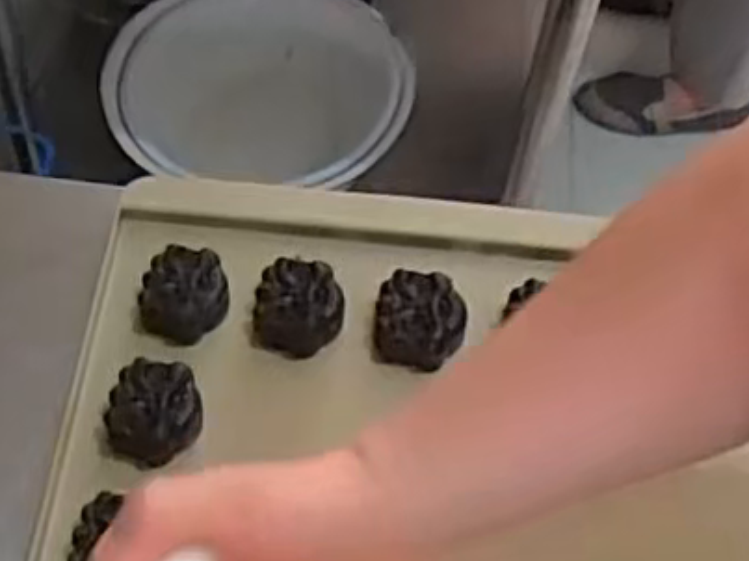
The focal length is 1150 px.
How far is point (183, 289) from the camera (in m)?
0.69
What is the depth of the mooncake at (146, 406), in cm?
65.3
